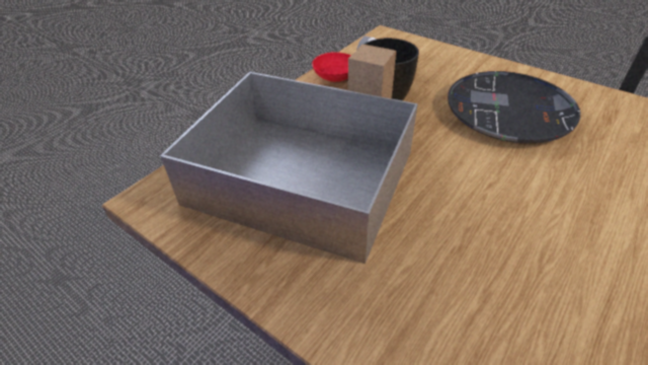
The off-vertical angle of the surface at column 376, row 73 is 0°.
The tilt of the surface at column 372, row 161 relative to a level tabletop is 0°.
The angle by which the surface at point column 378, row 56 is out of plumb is 90°.
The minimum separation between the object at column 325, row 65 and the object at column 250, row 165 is 133 millimeters.
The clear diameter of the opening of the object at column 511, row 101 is 199 millimeters.
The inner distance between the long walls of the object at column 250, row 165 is 214 millimeters.
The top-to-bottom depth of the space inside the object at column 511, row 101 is 19 millimeters.
